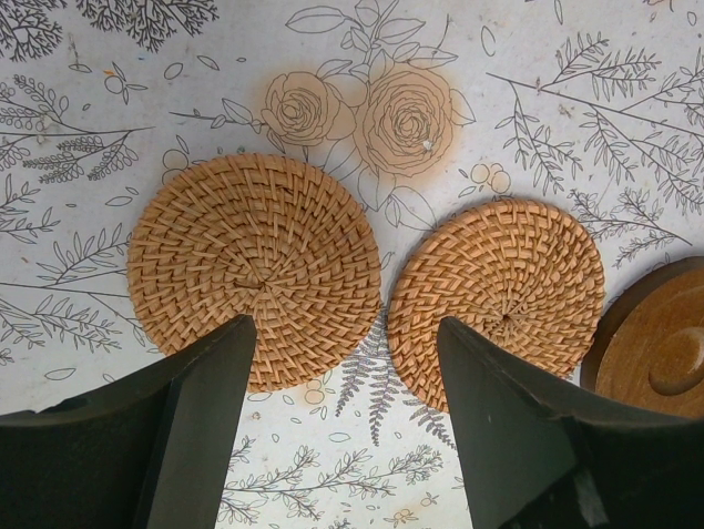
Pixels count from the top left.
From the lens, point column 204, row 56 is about 148mm away.
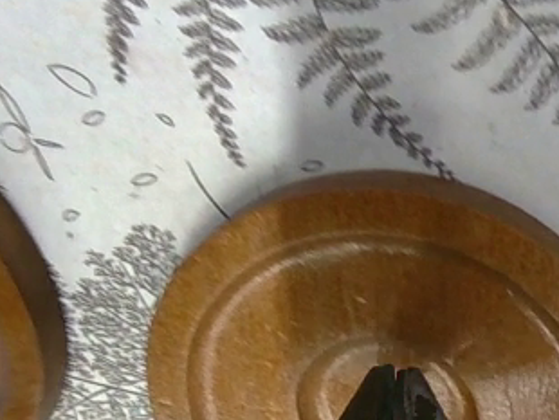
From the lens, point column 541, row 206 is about 131mm away.
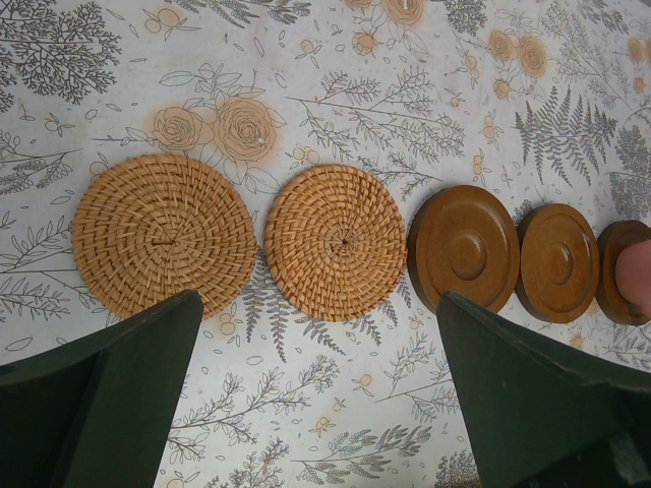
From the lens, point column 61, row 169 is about 207mm away.
